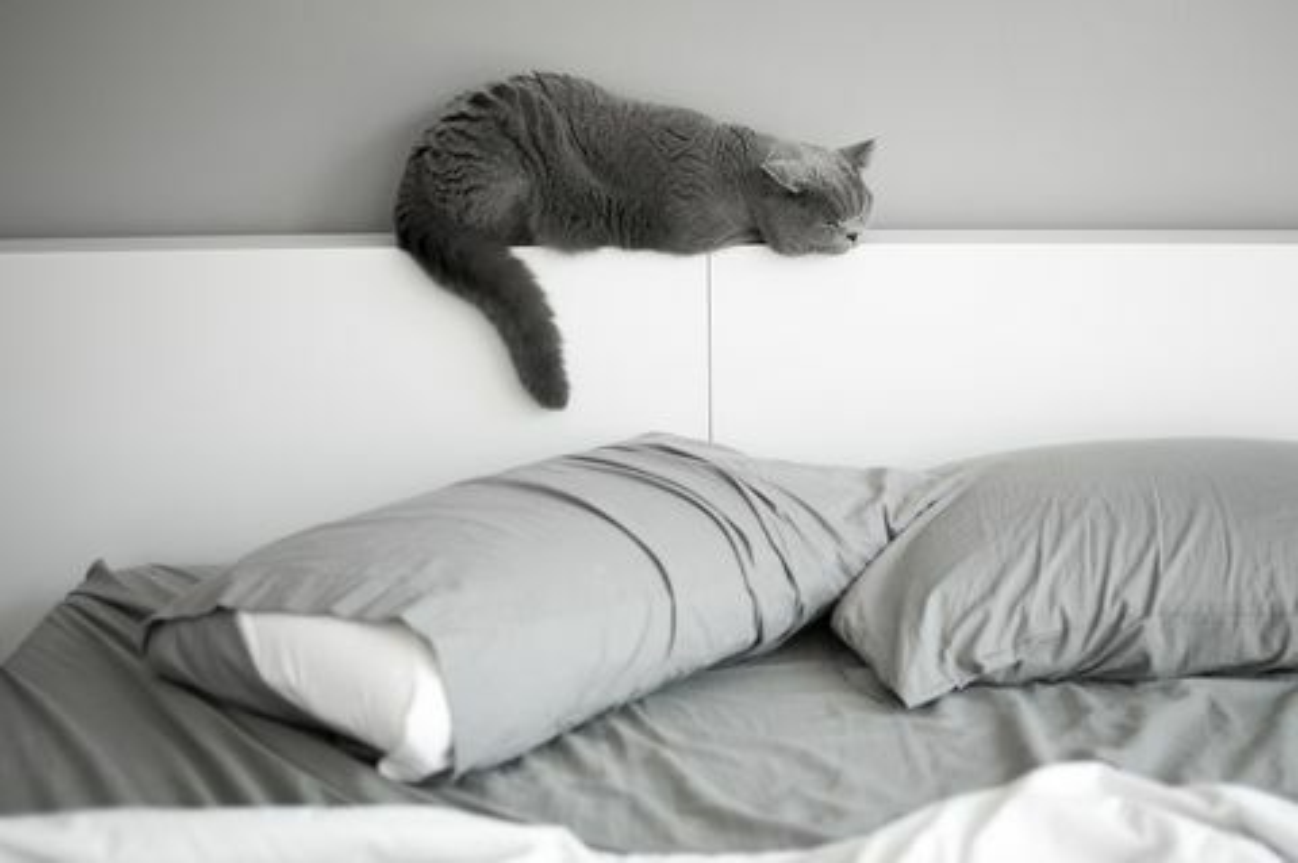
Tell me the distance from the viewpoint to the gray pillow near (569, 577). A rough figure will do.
135 centimetres
